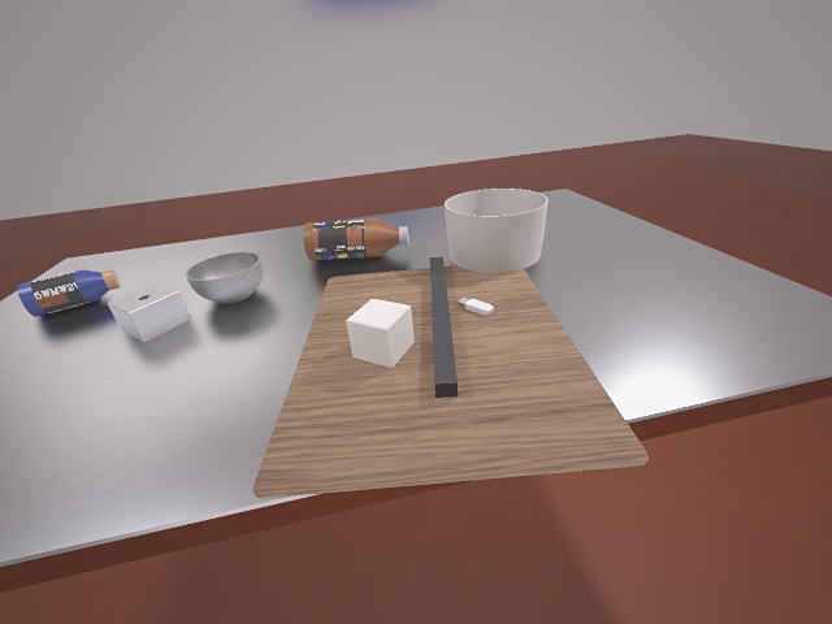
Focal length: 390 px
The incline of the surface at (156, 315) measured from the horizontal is 90 degrees.
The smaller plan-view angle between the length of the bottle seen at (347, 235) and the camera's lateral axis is 3 degrees.
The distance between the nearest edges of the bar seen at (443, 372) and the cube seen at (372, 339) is 2 centimetres.
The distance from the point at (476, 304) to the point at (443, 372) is 14 centimetres.
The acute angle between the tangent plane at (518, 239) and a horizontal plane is 87 degrees.
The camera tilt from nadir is 60 degrees.
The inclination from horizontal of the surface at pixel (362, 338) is 90 degrees.
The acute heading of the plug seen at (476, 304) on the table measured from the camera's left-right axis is 43 degrees.
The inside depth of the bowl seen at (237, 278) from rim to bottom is 5 centimetres.
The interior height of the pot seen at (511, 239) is 8 centimetres.
